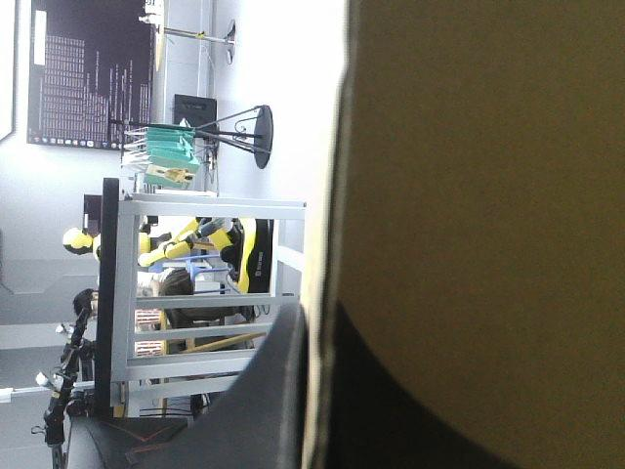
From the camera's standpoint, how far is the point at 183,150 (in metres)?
3.388

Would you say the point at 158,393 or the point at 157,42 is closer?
the point at 158,393

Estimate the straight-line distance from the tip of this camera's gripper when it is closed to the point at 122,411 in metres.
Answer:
1.869

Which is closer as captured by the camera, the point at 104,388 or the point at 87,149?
the point at 104,388

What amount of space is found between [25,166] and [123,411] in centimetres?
373.4

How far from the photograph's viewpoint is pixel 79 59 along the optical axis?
15.509 ft

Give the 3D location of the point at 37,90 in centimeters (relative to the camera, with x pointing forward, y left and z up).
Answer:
(465.1, 258.1, 114.6)

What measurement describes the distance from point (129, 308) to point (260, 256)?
1.637 m

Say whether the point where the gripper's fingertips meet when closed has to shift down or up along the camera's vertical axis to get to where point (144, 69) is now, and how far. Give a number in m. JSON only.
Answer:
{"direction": "up", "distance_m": 1.449}

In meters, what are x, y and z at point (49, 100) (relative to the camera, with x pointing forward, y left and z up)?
(4.682, 2.486, 1.060)

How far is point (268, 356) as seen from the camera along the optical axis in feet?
0.294

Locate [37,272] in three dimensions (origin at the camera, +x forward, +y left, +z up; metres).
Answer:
(4.686, 2.601, -0.593)

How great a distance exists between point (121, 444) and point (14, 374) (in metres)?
3.508

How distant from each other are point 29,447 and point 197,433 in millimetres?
4519

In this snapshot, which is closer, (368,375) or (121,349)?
(368,375)

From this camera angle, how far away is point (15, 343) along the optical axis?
4.640 m

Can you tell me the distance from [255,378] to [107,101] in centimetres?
525.0

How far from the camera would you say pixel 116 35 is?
4.810 metres

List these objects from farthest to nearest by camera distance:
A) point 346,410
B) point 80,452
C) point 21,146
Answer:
1. point 21,146
2. point 80,452
3. point 346,410

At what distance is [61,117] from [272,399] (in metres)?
5.302

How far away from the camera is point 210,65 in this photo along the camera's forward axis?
16.359 ft

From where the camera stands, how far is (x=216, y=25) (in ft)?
16.268

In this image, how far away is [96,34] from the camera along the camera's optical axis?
4.747m

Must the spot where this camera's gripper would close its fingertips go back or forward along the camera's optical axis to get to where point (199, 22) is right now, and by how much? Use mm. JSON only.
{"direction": "forward", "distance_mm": 4813}

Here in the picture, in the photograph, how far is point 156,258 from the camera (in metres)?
3.228

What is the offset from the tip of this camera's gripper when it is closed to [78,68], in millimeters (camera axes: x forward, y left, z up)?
(4611, 2231, 1407)

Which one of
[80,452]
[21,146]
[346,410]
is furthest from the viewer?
[21,146]
